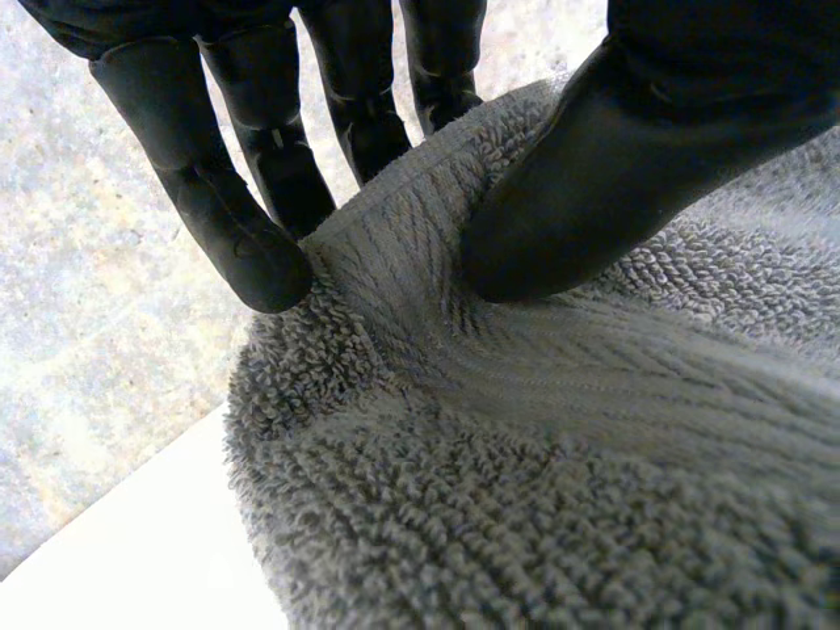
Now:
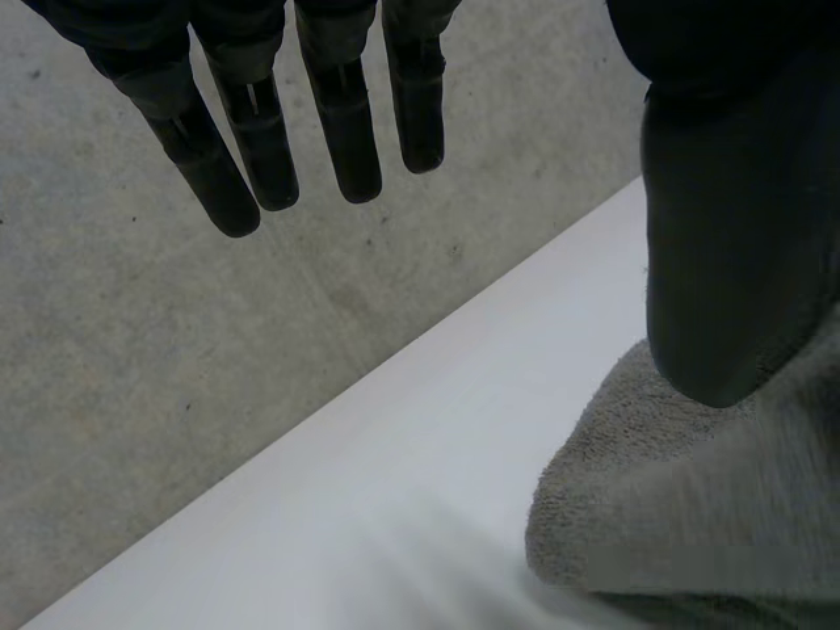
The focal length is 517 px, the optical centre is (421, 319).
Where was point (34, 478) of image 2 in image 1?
[71, 338]
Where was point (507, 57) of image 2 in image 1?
out of view
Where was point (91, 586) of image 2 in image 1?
[154, 467]
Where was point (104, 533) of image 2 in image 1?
[162, 408]
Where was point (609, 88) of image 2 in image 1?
out of view
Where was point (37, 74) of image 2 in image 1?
out of view
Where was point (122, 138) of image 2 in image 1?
out of view
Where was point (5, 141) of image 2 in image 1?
out of view
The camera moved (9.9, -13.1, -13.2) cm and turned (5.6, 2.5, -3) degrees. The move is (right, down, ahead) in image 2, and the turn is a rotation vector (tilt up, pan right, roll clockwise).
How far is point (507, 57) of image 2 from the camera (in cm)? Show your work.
Match in image 1: out of view, so can't triangulate
Depth ≈ 79.9 cm
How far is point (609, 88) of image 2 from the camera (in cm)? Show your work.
Match in image 1: out of view, so can't triangulate
Depth ≈ 89.4 cm
